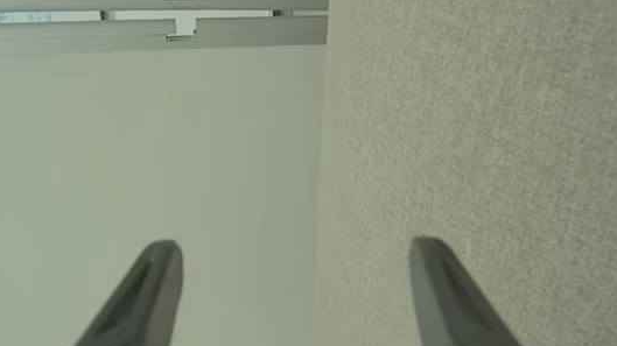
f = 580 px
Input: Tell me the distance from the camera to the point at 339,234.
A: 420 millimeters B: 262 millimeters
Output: A
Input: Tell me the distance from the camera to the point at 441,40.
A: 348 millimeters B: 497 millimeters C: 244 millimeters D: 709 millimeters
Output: C
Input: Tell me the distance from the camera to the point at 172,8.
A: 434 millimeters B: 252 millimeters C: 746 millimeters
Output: C
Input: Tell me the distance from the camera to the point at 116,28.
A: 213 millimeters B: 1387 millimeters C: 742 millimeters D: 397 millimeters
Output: C
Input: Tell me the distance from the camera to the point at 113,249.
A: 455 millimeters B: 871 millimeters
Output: B
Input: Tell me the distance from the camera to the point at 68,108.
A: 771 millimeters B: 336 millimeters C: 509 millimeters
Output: A
